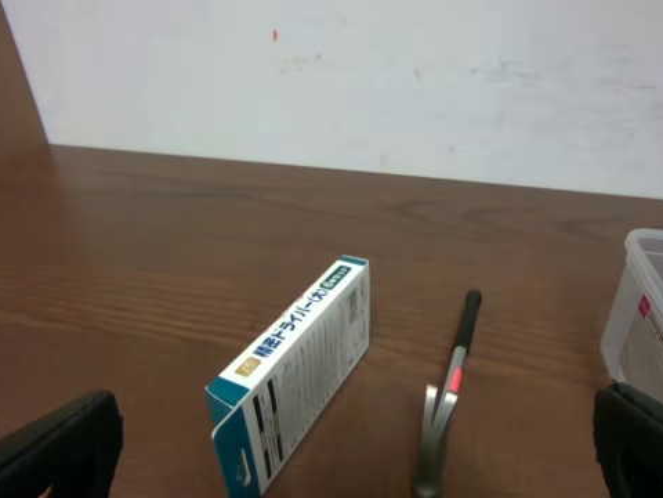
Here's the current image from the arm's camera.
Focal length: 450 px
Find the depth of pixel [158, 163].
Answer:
Approximately 25 inches.
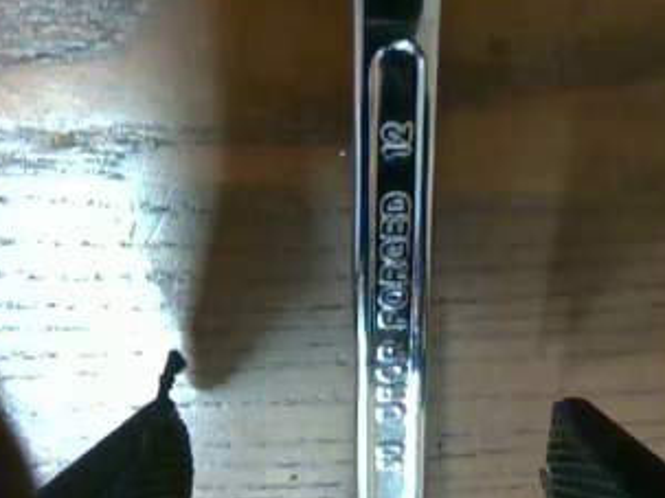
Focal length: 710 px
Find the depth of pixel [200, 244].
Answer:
Approximately 4 inches.
